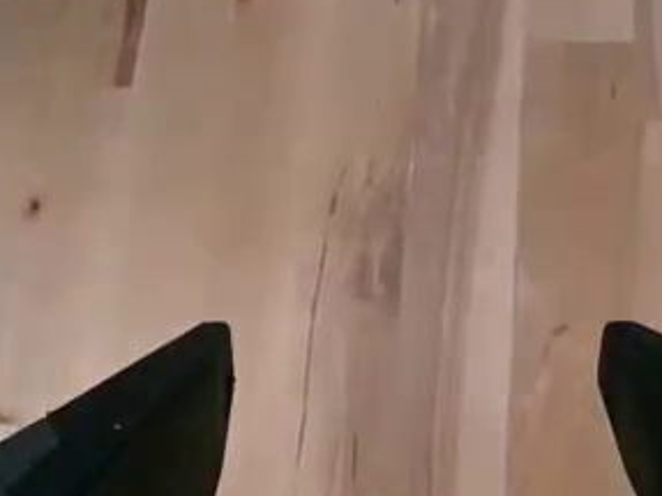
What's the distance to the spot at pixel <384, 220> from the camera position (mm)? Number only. 310
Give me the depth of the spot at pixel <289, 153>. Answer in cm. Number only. 32.8
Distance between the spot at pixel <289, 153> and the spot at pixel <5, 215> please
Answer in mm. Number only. 140
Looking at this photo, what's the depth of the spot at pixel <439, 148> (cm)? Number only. 31.2
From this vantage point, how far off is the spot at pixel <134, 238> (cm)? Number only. 33.6
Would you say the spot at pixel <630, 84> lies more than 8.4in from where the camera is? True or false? True
